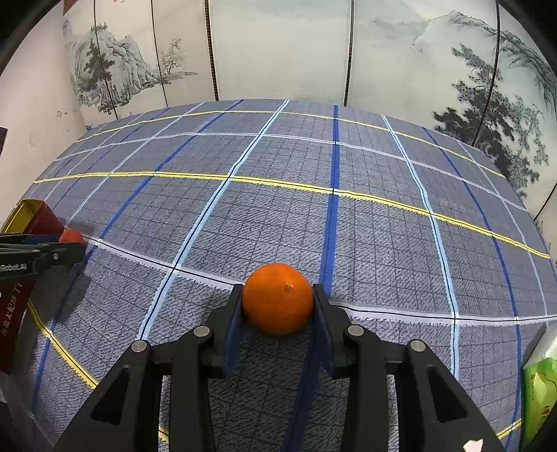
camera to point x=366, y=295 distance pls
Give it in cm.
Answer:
about 12.6 cm
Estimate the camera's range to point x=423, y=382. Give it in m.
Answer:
about 0.045 m
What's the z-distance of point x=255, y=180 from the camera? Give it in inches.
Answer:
about 7.9 in
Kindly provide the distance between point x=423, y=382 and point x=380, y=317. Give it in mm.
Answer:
about 72 mm
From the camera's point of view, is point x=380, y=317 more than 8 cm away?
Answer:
yes
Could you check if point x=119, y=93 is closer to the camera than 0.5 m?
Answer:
no
